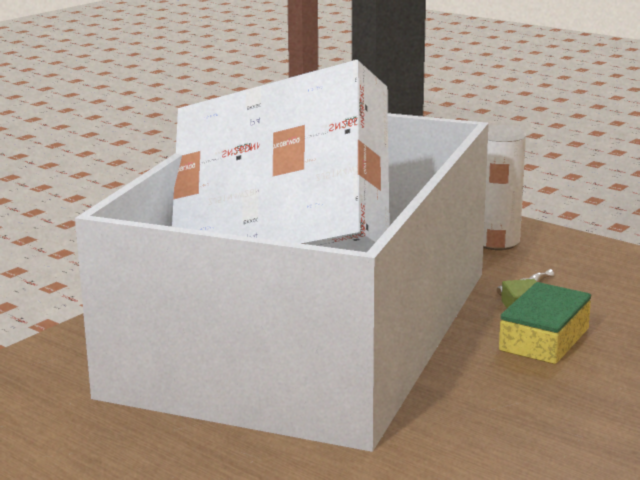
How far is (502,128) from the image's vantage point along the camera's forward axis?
4.469ft

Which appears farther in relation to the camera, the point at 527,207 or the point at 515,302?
the point at 527,207

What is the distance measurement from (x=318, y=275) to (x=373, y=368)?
0.283ft

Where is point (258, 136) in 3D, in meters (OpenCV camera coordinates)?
(-0.057, -0.095, 1.126)

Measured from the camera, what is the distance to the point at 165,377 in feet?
3.41

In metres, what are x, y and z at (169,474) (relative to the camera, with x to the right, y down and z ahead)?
(-0.118, 0.184, 0.962)

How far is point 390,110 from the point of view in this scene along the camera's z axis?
14.537ft

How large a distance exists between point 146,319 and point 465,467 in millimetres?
289

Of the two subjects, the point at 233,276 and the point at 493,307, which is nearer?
the point at 233,276

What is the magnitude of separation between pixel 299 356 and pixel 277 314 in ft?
0.13

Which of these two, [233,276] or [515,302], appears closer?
[233,276]

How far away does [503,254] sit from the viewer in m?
1.37

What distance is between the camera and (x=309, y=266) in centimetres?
95.0

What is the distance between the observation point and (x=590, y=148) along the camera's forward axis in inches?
166.96

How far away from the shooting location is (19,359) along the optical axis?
1.15 meters

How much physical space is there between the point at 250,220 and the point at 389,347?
18.8 cm

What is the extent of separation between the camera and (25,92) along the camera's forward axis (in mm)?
5002

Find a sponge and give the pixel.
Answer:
[544,322]
